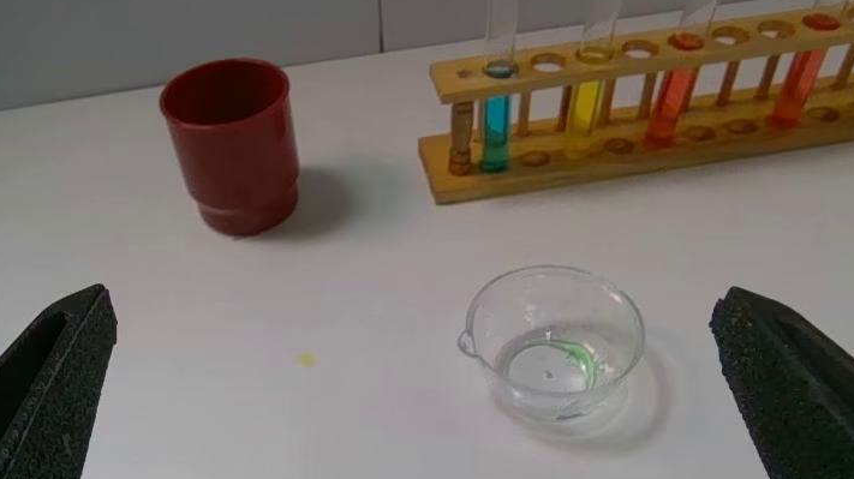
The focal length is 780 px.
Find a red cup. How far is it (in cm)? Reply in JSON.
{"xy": [228, 96], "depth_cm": 51.9}
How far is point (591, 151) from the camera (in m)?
0.530
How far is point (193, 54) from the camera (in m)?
0.660
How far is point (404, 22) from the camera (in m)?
0.661
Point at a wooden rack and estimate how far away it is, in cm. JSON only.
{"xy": [729, 130], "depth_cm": 53.3}
